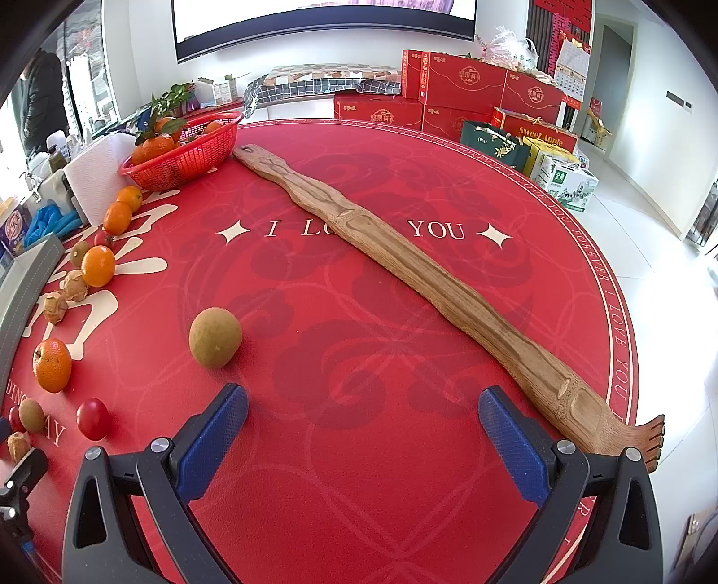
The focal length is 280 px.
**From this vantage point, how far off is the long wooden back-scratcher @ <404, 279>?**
149 mm

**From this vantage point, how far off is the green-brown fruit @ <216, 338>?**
107 mm

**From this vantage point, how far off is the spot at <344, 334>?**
133 mm

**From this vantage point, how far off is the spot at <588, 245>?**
184 mm

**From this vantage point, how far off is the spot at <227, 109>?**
1157 mm

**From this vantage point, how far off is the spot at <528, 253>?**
172 mm

